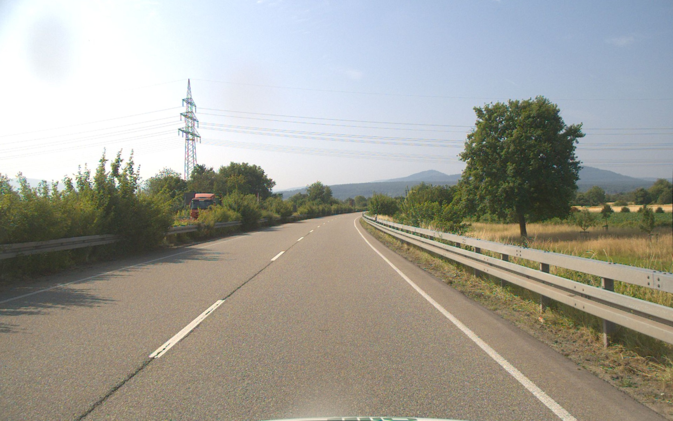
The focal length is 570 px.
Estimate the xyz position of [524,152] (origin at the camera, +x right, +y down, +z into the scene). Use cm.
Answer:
(2201, -624, 6827)

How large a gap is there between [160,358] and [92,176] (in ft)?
46.9

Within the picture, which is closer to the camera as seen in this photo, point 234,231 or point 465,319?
point 465,319

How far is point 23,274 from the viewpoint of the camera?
13.1 m

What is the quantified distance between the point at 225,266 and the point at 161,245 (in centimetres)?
831

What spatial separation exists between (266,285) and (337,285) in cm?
151

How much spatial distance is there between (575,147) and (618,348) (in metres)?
66.2

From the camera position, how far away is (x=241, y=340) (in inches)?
269

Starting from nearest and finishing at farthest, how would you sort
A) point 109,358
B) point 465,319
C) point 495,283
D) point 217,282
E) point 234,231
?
1. point 109,358
2. point 465,319
3. point 495,283
4. point 217,282
5. point 234,231

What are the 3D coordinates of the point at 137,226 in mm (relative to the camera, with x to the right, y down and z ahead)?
(-7050, 637, 19562)

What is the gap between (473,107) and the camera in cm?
6813

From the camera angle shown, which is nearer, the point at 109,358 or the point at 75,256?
the point at 109,358

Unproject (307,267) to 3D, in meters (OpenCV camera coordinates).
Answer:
(-0.98, 1.63, 15.97)

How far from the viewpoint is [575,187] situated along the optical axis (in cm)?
6344

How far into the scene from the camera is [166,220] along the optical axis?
854 inches

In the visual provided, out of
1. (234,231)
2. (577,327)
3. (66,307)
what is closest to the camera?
(577,327)

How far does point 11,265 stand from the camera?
12652 mm

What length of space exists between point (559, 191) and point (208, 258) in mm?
54056

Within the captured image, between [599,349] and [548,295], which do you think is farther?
[548,295]

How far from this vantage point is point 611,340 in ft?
21.6

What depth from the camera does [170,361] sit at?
19.3 feet

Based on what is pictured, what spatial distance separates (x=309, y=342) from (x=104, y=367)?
2.26 meters

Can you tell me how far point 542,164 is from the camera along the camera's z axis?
2674 inches
